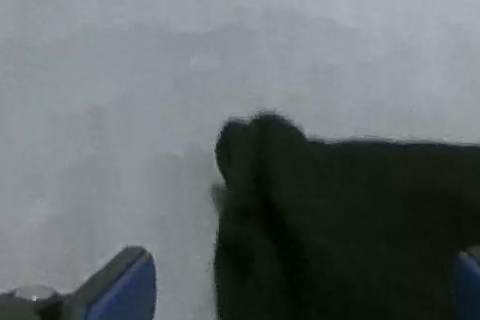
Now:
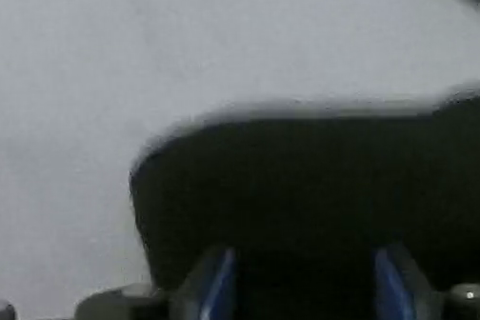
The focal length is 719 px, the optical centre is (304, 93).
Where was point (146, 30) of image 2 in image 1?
out of view
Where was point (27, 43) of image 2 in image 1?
out of view
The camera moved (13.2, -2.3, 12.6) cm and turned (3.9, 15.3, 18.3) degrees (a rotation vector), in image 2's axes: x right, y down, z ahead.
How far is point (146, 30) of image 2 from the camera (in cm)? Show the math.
Same point in image 1: out of view, so can't triangulate
Depth ≈ 36.7 cm
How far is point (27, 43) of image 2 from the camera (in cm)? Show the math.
Same point in image 1: out of view, so can't triangulate
Depth ≈ 32.5 cm
